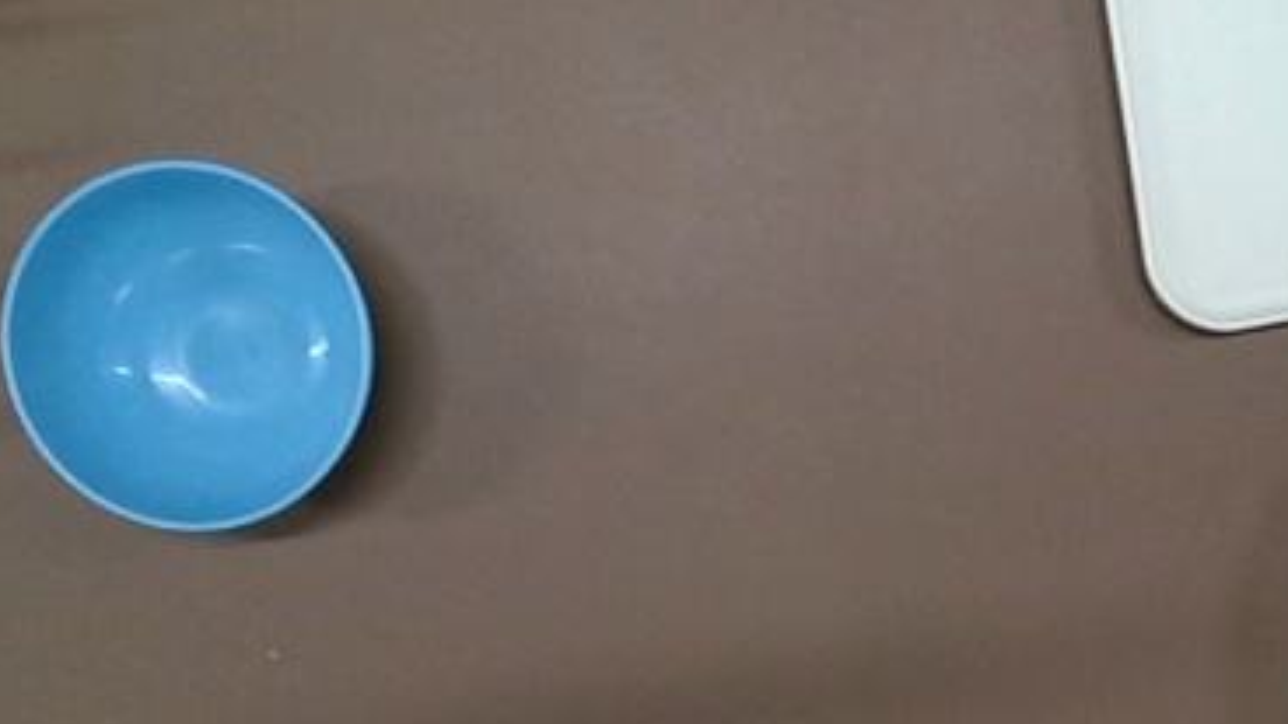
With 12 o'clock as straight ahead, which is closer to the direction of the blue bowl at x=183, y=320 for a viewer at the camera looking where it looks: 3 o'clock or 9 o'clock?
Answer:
9 o'clock
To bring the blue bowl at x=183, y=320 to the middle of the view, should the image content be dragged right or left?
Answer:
Right
